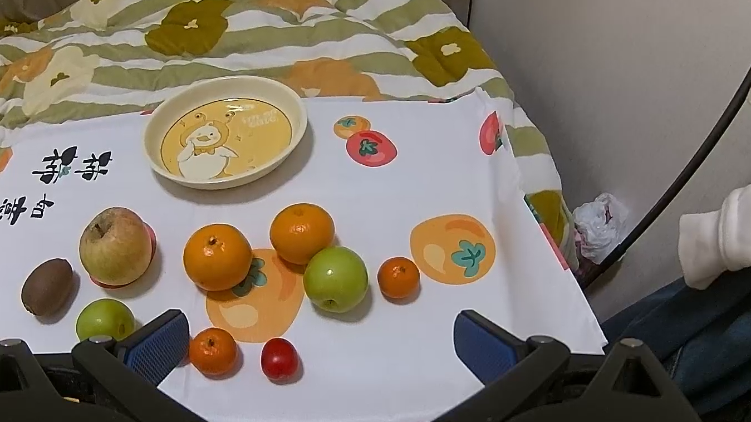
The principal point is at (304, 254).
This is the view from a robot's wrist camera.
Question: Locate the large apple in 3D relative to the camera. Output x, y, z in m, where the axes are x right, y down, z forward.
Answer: [-0.177, 0.026, 0.335]

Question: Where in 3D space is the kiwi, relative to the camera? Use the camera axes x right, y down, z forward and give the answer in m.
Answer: [-0.260, 0.069, 0.336]

